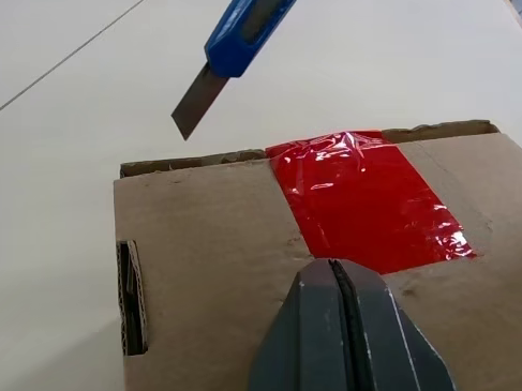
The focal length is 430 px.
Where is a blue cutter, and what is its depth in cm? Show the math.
Position in the image: (255, 11)
Endpoints: (209, 39), (246, 66)
Size in pixels = sqrt((246 - 209)**2 + (66 - 39)**2) = 46 px
Physical size ~ 1.2 cm
Distance from the camera = focal length * physical size / size in pixels = 430 * 1.2 / 46 = 11.2 cm
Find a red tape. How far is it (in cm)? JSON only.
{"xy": [364, 208], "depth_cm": 12.6}
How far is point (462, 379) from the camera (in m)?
0.090
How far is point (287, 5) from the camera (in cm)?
11.5
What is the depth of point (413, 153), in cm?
14.8
